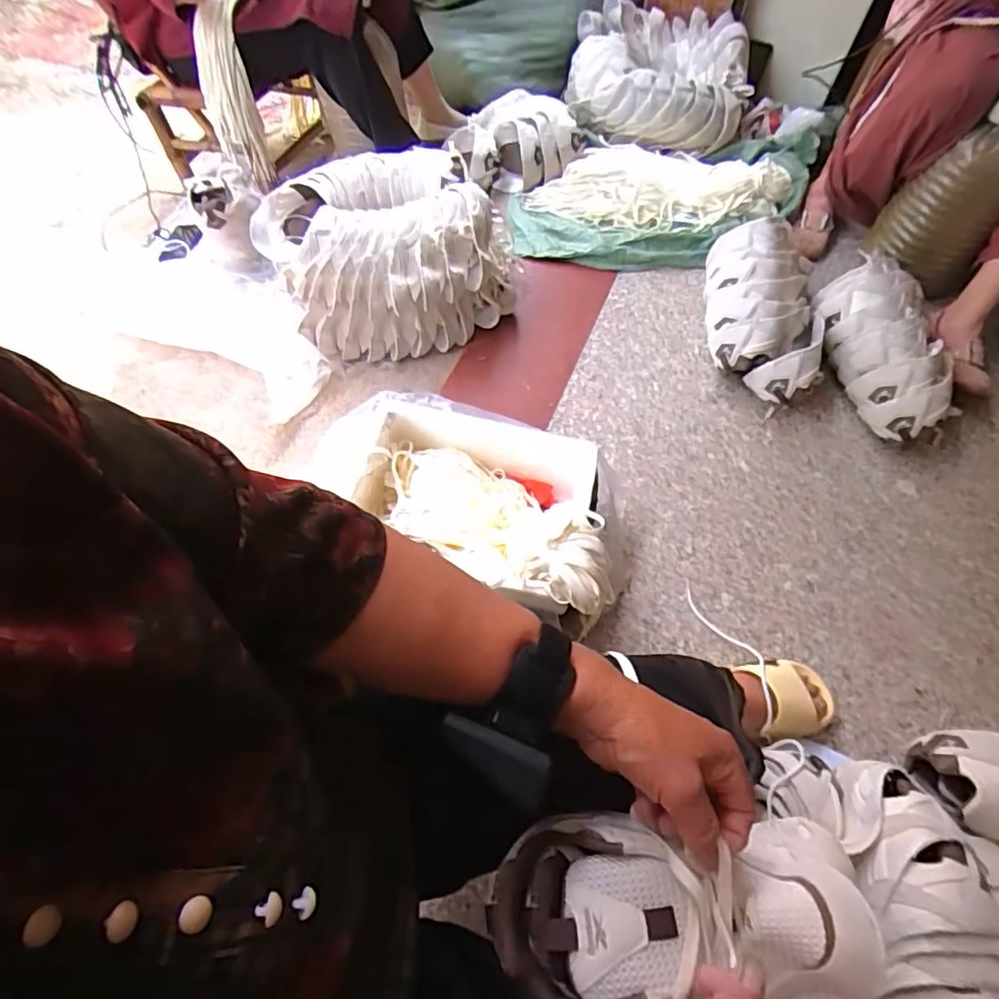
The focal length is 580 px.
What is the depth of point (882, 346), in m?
1.014
